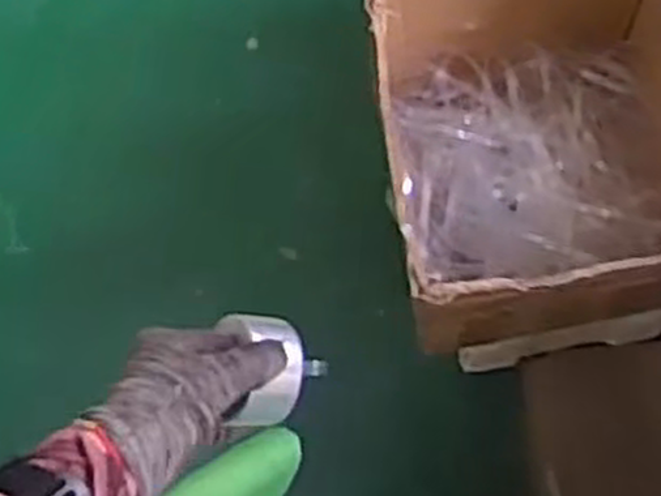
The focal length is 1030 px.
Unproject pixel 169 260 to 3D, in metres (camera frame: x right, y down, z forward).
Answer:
(-0.221, 0.014, 1.465)

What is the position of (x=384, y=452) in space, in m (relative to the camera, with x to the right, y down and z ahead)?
(0.076, 0.273, 1.437)

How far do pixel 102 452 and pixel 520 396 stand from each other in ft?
3.18

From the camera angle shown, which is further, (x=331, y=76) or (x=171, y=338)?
(x=331, y=76)

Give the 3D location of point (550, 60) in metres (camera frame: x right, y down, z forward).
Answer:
(0.239, -0.203, 1.087)

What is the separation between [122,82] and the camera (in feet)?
5.08

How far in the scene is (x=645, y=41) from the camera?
1002 millimetres

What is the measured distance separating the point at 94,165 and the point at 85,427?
3.455 ft

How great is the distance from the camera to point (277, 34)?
1.61m

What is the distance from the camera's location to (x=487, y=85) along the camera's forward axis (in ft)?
3.49

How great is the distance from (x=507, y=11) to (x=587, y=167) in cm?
18.4

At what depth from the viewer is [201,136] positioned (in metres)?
1.48

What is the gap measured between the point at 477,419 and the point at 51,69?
32.25 inches

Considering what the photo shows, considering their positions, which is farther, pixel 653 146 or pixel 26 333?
pixel 26 333

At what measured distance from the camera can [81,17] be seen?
1.61m

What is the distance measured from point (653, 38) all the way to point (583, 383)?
56.0 cm

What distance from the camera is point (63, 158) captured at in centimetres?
156.2

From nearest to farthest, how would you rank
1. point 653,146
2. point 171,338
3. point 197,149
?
point 171,338 → point 653,146 → point 197,149

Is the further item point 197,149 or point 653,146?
point 197,149

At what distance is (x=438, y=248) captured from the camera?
1.04m

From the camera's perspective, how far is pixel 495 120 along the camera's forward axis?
105.5cm

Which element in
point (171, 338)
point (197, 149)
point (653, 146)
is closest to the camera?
point (171, 338)

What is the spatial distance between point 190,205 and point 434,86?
1.625ft
